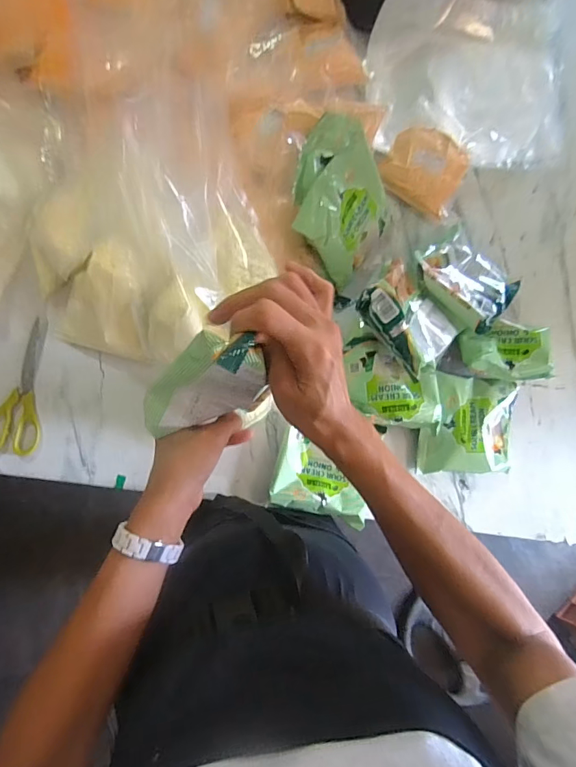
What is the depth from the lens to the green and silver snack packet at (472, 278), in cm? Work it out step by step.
Opposite edges: (422, 243), (498, 318)
Real size parallel to the image plane ≈ 15.5 cm
Apparent size = √((498 - 422)² + (318 - 243)²) = 107 px
Focal length ≈ 430 px
Distance = focal length · real size / apparent size = 430 · 15.5 / 107 = 62.3 cm
